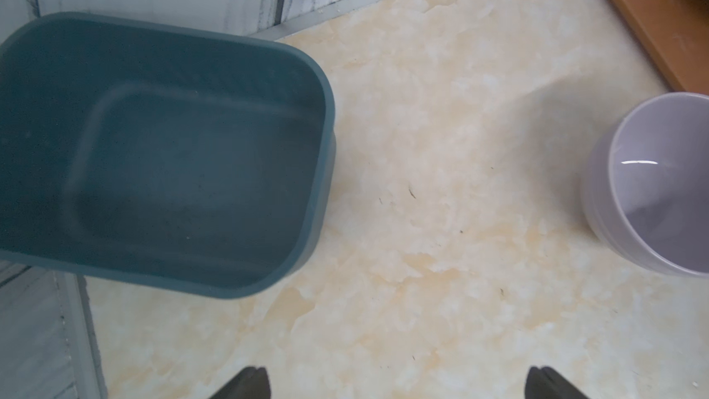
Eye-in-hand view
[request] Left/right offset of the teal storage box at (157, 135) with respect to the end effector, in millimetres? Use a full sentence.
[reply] The lateral shift required before the jaws line up with the teal storage box at (157, 135) is 207 millimetres left.
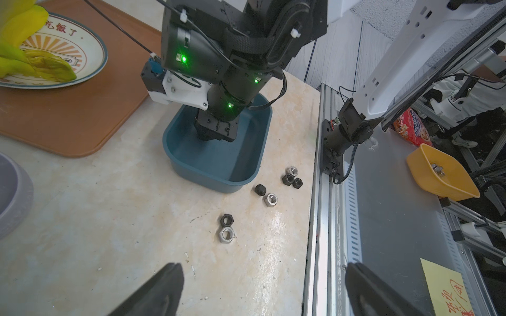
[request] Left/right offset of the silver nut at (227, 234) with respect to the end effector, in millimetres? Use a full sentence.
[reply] The lateral shift required before the jaws line up with the silver nut at (227, 234) is 53 millimetres left.
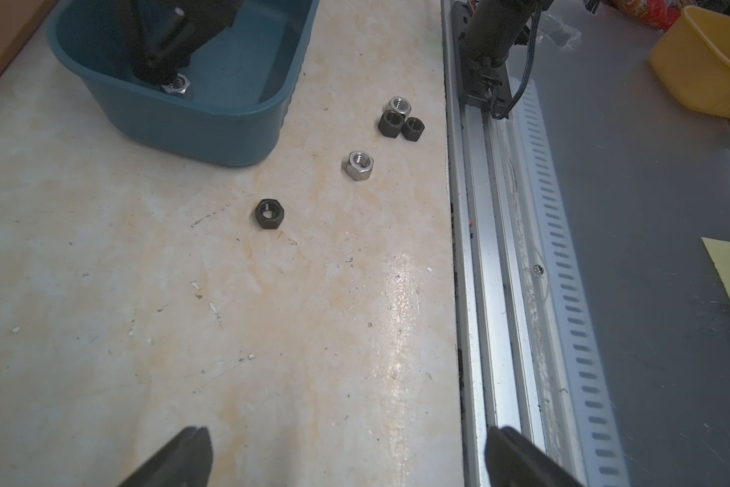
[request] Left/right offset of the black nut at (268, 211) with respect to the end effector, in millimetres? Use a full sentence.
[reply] The lateral shift required before the jaws line up with the black nut at (268, 211) is 58 millimetres left.
